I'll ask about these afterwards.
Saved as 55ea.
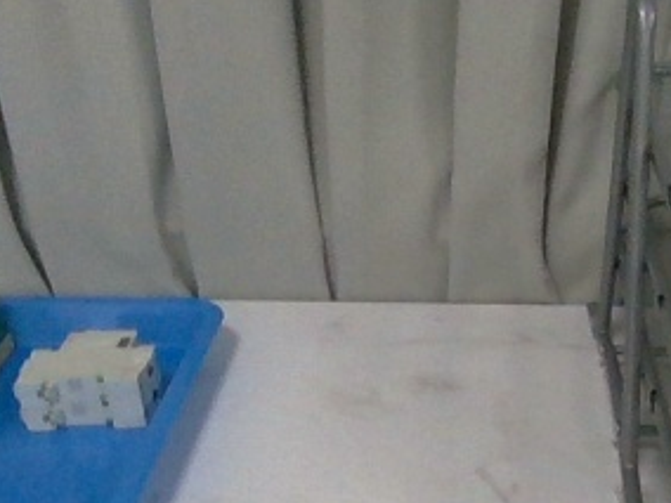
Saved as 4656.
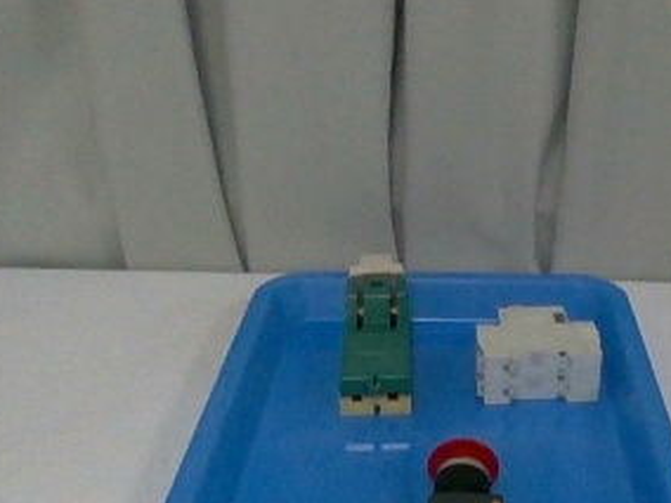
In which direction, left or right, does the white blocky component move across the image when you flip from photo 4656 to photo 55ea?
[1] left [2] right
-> [1]
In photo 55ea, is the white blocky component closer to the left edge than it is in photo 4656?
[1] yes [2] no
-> [1]
